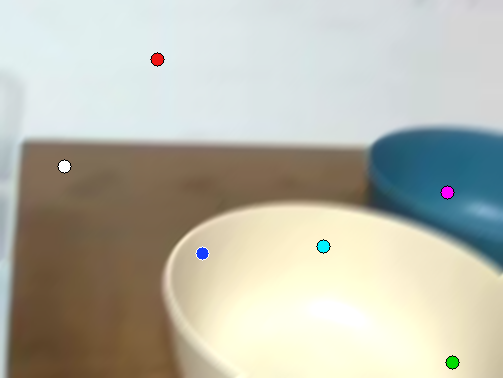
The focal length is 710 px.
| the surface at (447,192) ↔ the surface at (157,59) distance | 10 inches |
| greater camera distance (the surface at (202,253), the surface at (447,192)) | The surface at (447,192) |
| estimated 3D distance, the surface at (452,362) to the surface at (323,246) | 3 inches |
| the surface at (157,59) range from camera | 23 inches |
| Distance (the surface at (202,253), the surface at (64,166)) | 9 inches |
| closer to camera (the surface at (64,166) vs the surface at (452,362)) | The surface at (452,362) |
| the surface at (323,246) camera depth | 16 inches |
